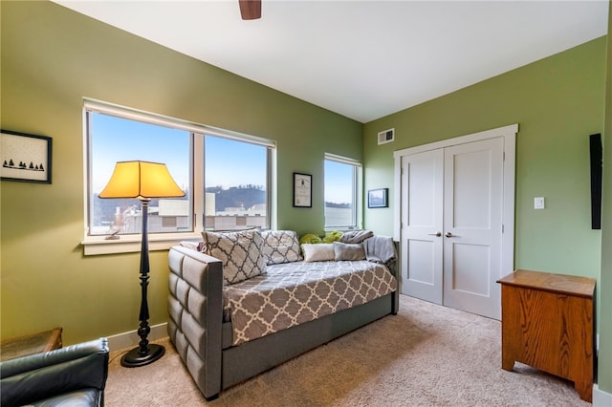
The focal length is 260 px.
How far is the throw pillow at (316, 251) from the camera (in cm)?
291.2
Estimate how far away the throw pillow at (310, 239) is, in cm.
314.5
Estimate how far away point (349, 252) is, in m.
2.924
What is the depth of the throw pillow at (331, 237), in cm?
329.2
